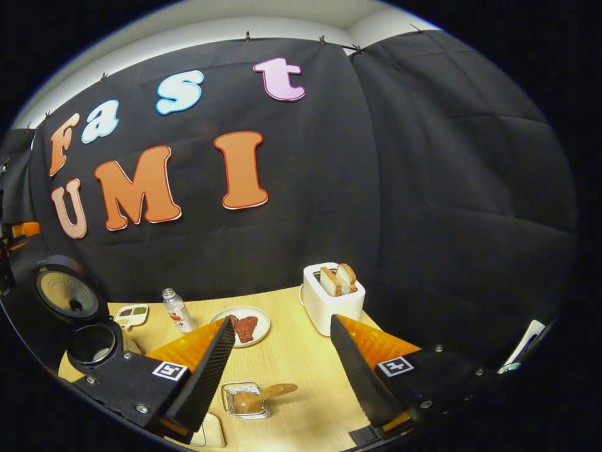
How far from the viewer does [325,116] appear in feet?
2.310

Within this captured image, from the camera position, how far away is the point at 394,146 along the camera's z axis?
28.71 inches

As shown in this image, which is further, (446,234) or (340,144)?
(340,144)

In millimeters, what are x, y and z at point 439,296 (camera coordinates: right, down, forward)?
(564, 308, 607)

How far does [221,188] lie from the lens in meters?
0.659

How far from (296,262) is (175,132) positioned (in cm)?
76.5

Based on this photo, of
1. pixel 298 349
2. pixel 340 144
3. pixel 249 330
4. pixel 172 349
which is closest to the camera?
pixel 172 349

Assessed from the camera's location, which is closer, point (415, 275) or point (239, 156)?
point (239, 156)

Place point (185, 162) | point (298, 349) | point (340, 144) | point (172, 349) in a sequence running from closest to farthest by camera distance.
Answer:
point (172, 349) → point (298, 349) → point (185, 162) → point (340, 144)

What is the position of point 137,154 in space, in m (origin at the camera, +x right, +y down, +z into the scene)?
(-0.598, -0.314, 0.512)

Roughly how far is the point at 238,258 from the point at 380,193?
696 millimetres

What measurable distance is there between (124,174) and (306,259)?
0.859 metres

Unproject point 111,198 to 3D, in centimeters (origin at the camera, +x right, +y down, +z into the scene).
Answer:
(-74.5, -13.3, 51.7)

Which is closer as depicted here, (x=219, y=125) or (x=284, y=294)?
(x=219, y=125)

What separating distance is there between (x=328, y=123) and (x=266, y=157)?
31.1 cm

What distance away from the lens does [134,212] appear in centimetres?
56.8

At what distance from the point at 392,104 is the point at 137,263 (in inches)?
53.44

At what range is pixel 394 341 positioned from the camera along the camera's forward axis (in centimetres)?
9.4

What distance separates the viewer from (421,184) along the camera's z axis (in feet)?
2.165

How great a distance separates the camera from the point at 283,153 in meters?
0.695

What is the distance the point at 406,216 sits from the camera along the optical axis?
75.0 cm

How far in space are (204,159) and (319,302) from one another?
642mm

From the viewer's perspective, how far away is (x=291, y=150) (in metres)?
0.702
